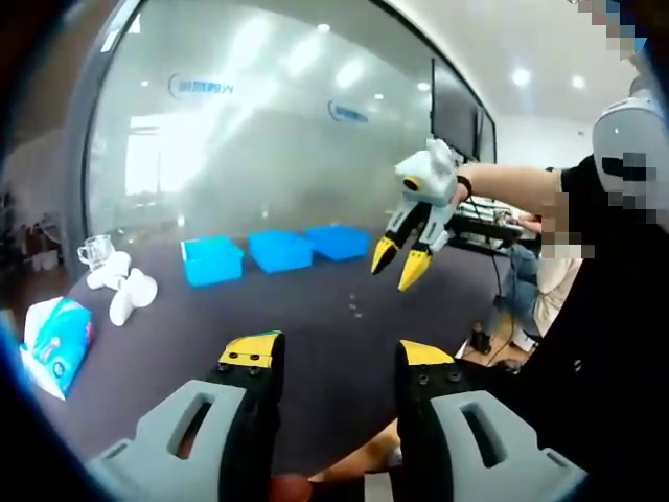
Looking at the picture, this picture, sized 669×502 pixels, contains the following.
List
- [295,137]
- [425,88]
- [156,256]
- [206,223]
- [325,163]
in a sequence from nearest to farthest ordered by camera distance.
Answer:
1. [156,256]
2. [206,223]
3. [295,137]
4. [325,163]
5. [425,88]

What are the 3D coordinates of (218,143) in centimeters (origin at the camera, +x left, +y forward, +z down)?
(39.6, 58.9, -31.8)

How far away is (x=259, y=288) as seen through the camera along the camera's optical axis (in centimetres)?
37.3

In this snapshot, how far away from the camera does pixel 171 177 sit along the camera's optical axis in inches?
20.30

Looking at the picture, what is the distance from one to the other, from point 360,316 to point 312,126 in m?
0.76

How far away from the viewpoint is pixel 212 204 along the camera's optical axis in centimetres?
63.2

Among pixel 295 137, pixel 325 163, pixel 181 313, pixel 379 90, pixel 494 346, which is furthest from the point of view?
pixel 494 346

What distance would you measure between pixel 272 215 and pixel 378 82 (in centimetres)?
90.1

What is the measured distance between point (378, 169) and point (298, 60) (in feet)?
2.22

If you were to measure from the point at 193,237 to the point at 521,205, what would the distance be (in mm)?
853

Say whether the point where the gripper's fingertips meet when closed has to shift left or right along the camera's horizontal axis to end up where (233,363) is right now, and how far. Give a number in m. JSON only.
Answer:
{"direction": "left", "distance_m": 0.041}

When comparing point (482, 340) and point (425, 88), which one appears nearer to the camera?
point (482, 340)

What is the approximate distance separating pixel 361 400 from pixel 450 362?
0.13 meters

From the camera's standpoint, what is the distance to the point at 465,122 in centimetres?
88.9

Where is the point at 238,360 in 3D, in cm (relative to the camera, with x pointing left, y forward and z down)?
(4.2, 7.5, 4.8)

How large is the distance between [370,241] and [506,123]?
11.307 feet

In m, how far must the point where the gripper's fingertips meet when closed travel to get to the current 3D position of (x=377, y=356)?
0.14

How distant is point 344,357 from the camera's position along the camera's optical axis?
224 mm

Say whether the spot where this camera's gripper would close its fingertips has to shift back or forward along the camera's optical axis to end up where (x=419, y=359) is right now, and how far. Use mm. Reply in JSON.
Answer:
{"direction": "back", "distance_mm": 40}

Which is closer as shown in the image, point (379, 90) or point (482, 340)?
point (379, 90)

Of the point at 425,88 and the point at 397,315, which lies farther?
the point at 425,88

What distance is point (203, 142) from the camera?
0.55m

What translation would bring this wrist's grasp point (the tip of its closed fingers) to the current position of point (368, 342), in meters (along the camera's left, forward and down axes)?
(-0.036, 0.126, 0.072)

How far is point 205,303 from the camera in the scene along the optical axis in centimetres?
29.3

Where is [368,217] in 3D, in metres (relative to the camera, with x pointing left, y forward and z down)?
(-0.141, 1.134, -0.129)

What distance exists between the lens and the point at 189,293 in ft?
1.03

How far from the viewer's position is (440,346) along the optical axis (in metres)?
0.24
